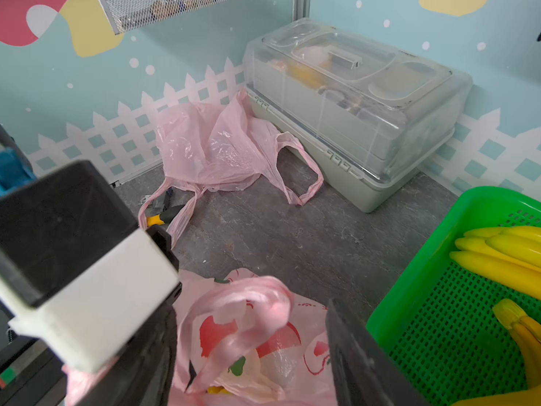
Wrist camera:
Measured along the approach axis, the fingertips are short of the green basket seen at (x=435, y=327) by 18.7 cm.
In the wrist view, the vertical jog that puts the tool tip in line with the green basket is 26.3 cm down.
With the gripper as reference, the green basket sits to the right.
